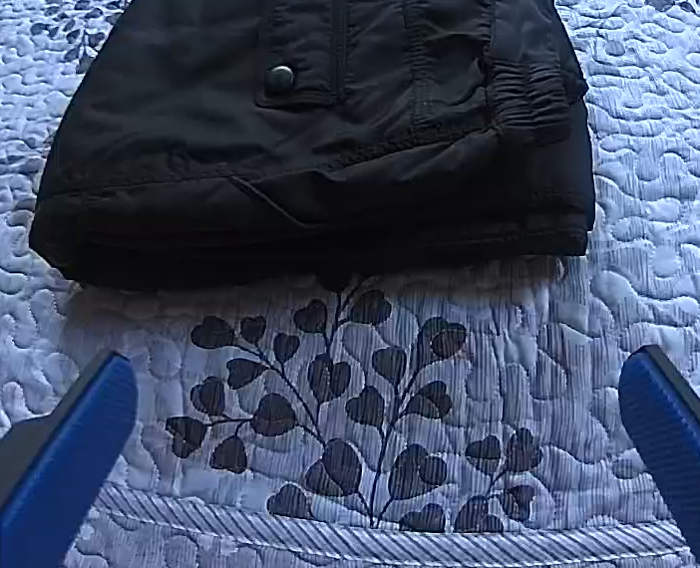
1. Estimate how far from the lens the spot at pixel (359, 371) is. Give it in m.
About 0.33 meters.
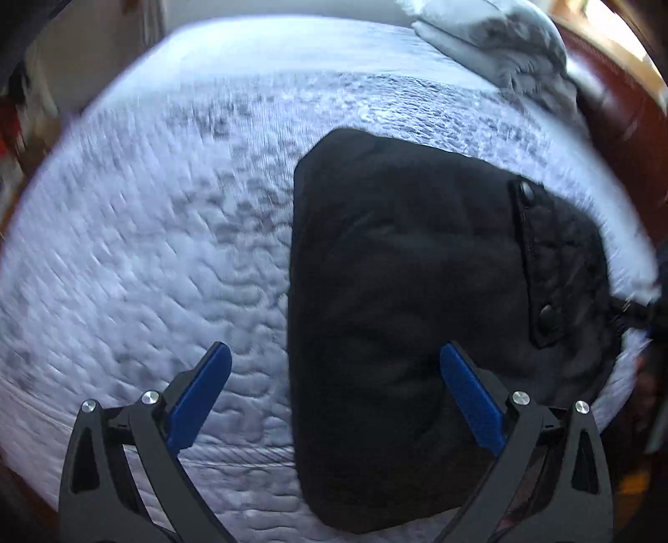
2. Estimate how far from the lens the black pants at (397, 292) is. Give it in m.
About 0.12 meters.
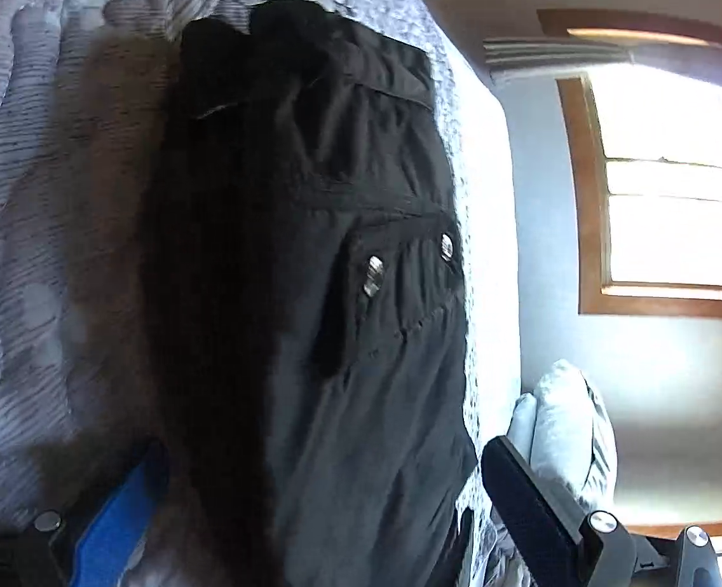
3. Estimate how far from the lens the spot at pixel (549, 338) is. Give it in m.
About 2.18 meters.
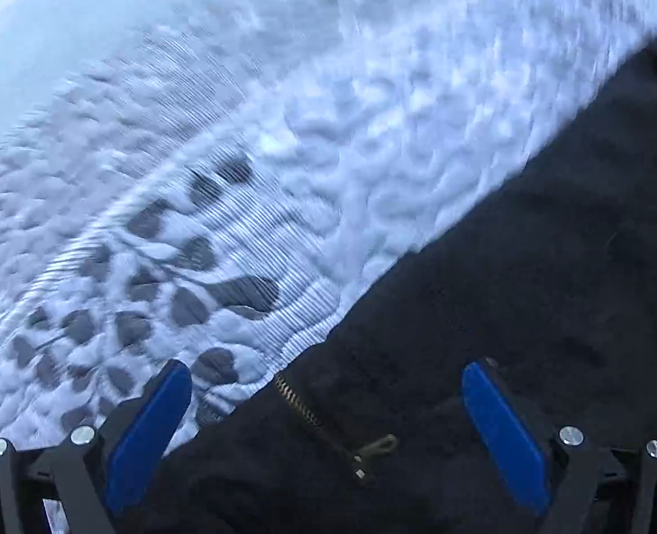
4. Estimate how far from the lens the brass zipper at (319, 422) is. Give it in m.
About 0.15 meters.
